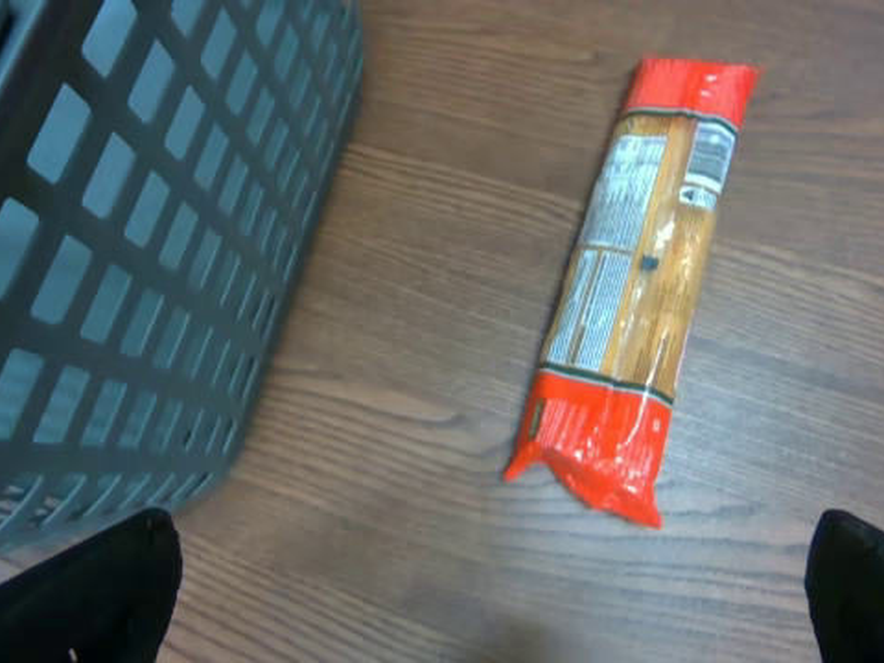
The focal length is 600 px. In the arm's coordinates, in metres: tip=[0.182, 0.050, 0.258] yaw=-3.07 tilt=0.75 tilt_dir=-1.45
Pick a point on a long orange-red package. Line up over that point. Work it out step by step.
Long orange-red package: pixel (593, 431)
Where the gripper would land: (499, 524)
Gap right in the image ~ 0.052 m
Gap up in the image ~ 0.048 m
Image right, in the arm's axes = (cos(yaw), sin(yaw)) = (cos(-3.07), sin(-3.07)) = (-0.997, -0.072)
Image up, in the arm's axes = (-sin(yaw), cos(yaw)) = (0.072, -0.997)
Move = gap right * image right + gap up * image up = 0.052 * (-0.997, -0.072) + 0.048 * (0.072, -0.997) = (-0.048, -0.052) m
Target = tip + move = (0.182, 0.050) + (-0.048, -0.052) = (0.134, -0.002) m
Length of the move = sqrt((-0.048)**2 + (-0.052)**2) = 0.071 m
Lined up to begin with (within 0.02 m)? 0.071 >= 0.02, so no
